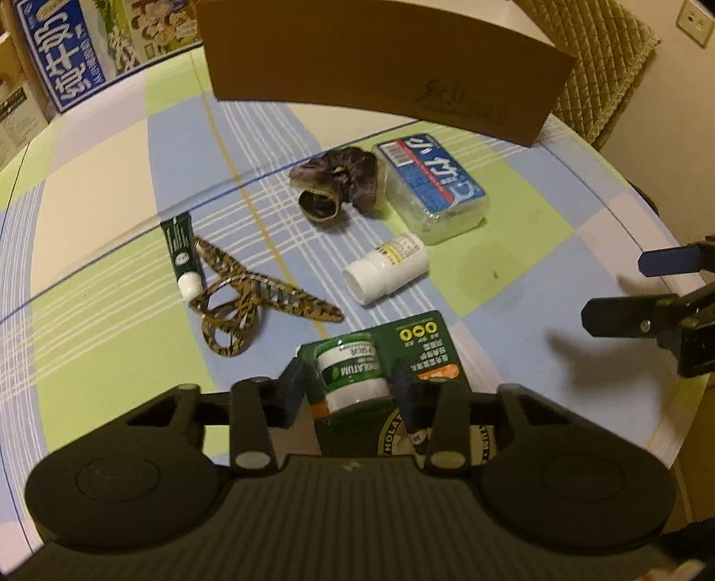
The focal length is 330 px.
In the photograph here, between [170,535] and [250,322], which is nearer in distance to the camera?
[170,535]

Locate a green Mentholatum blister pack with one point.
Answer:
(404, 353)

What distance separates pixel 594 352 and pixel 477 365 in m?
0.100

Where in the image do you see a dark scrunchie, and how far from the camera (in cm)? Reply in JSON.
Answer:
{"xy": [340, 186], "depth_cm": 20.7}

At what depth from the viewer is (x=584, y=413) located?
17.0cm

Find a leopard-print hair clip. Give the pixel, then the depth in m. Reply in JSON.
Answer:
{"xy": [250, 300], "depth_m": 0.195}

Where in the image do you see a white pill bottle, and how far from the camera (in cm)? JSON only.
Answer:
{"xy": [386, 268], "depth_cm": 18.7}

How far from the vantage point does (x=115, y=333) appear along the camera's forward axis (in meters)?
0.186

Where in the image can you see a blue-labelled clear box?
(431, 188)

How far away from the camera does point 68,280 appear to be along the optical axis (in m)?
0.201

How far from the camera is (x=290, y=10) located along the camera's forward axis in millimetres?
208

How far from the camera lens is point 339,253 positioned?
0.732 ft

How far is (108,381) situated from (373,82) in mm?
326

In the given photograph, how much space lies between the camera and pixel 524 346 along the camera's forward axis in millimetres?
193

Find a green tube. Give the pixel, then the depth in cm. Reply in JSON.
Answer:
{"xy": [181, 248], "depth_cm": 20.9}

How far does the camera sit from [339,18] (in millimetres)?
213

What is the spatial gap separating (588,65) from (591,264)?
66.5cm

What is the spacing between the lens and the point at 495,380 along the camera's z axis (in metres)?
0.183

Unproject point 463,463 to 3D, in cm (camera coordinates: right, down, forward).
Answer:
(2.3, 3.7, 5.9)

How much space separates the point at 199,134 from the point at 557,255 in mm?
342

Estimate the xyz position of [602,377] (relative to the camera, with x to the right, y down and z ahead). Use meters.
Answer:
(0.180, 0.067, 0.182)

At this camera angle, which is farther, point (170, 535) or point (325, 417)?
point (325, 417)

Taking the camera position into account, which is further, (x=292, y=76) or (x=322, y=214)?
(x=292, y=76)
